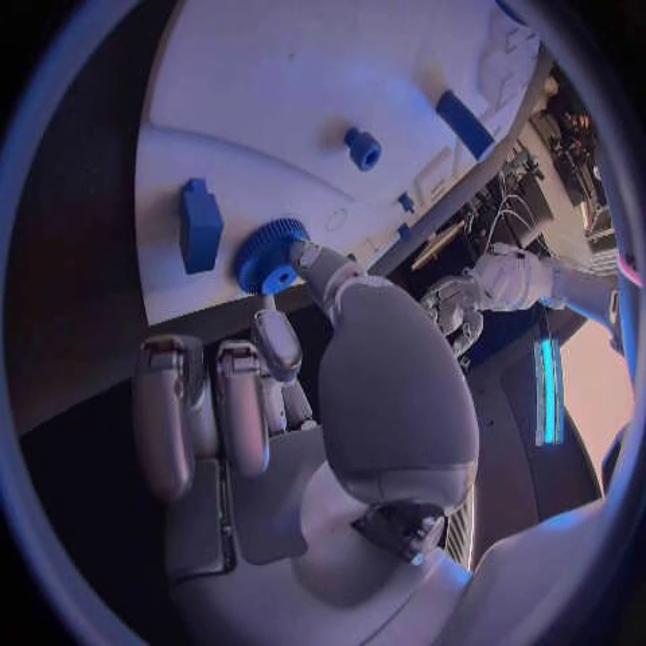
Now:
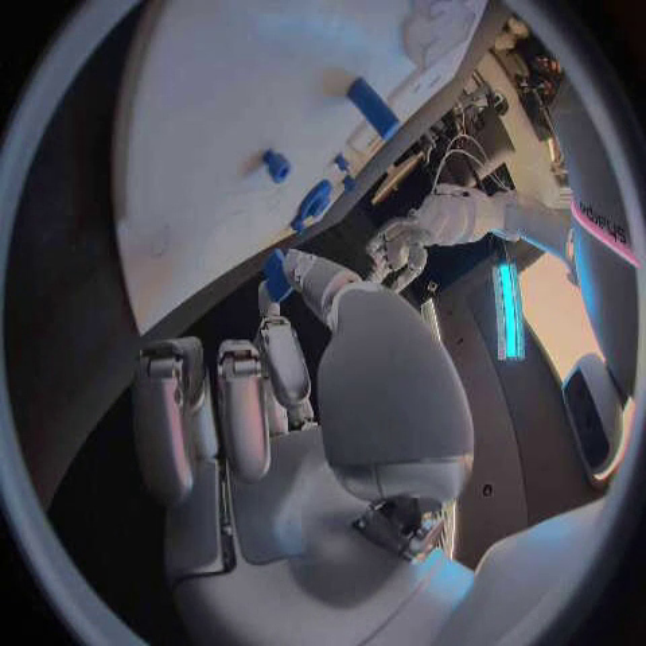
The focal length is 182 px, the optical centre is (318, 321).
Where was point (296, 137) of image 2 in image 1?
[383, 132]
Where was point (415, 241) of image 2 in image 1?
[470, 304]
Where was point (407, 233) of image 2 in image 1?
[461, 293]
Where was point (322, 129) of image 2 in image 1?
[405, 141]
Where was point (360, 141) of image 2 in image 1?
[426, 183]
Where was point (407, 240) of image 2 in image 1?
[461, 301]
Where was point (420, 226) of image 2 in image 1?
[477, 287]
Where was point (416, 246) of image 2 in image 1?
[471, 310]
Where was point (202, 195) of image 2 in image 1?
[268, 139]
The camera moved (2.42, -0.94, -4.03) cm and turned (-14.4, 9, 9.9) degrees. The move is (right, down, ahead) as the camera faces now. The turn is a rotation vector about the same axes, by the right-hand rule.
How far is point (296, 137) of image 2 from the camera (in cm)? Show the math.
Same point in image 1: (383, 132)
Lens distortion: too large to triangulate
Depth ≈ 9.8 cm
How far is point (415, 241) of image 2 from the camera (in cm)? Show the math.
Same point in image 1: (470, 304)
Lens distortion: too large to triangulate
Depth ≈ 30.7 cm
